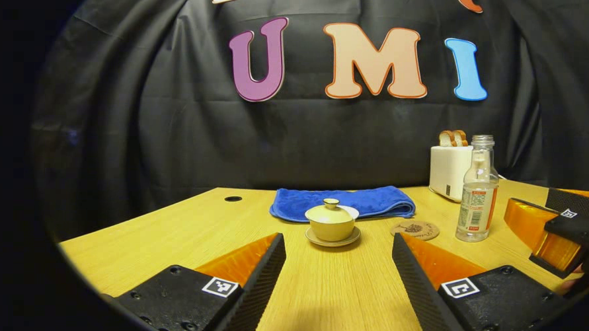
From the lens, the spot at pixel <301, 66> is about 0.631 meters away.
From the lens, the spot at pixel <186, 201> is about 0.559 meters away.
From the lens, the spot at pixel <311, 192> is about 0.550 meters away.
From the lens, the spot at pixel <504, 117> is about 0.492 meters away.
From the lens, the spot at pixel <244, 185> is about 0.754 meters away.
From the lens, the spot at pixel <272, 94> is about 0.648 meters away.
